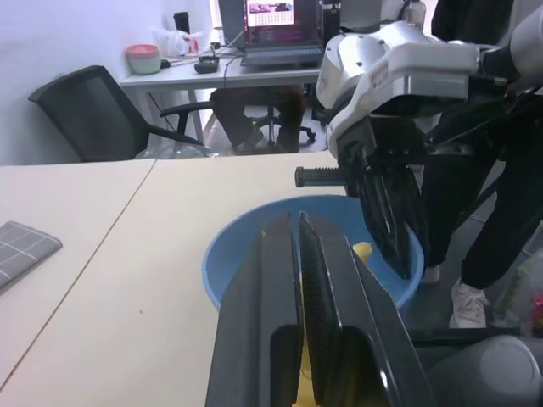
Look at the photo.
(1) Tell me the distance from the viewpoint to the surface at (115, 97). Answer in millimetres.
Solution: 1135 millimetres
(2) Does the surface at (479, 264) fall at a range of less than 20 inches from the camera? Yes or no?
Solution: no
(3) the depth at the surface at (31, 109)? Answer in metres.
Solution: 0.895 metres
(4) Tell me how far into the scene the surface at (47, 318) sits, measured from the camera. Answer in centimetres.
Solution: 37.7 centimetres
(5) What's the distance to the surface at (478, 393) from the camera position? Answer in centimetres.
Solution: 36.4 centimetres
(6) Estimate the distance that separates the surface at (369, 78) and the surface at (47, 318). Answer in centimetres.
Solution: 41.6 centimetres
